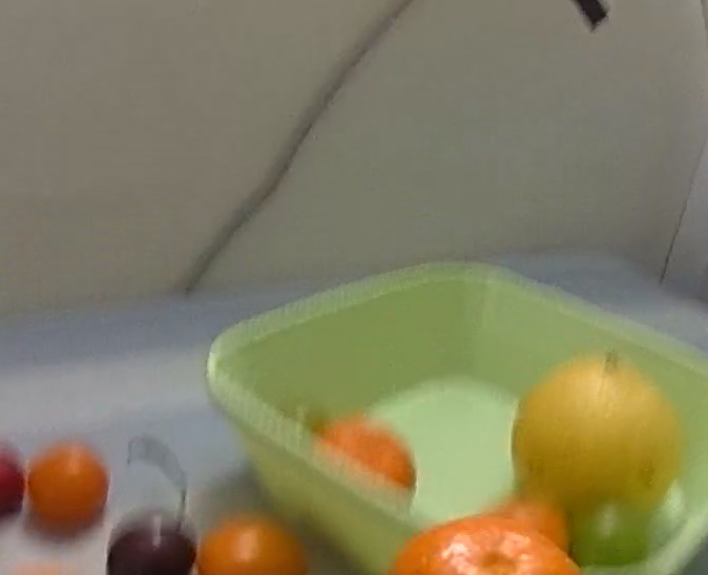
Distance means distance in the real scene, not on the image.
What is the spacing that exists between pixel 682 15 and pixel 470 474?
1.379 feet

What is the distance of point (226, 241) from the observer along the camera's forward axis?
46.0 cm

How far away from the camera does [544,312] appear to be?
1.137 feet

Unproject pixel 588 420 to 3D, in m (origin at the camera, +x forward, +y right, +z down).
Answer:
(0.253, 0.079, 0.044)

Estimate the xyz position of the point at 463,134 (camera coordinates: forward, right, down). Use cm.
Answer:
(50.4, 6.9, -10.1)

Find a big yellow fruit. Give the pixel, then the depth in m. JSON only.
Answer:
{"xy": [595, 430], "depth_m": 0.251}

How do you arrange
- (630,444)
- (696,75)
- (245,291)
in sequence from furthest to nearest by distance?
(696,75)
(245,291)
(630,444)

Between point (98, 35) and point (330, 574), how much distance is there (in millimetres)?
290

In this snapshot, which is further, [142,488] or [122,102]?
[122,102]

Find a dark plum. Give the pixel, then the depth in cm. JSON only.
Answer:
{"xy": [152, 557], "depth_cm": 21.4}

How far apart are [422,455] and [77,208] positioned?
0.771ft

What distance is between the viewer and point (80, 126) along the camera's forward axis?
39.3cm

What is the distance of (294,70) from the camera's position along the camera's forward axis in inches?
17.11

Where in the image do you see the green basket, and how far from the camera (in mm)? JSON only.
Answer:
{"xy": [480, 300], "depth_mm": 361}

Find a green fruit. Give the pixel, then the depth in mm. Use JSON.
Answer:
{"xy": [622, 530], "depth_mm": 239}

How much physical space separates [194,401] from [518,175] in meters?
0.299

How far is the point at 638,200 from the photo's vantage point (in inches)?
23.69

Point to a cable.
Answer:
(313,115)

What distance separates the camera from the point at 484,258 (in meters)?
0.554

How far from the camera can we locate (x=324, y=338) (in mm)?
312

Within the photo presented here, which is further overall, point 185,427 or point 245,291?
point 245,291

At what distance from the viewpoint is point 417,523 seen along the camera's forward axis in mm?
196
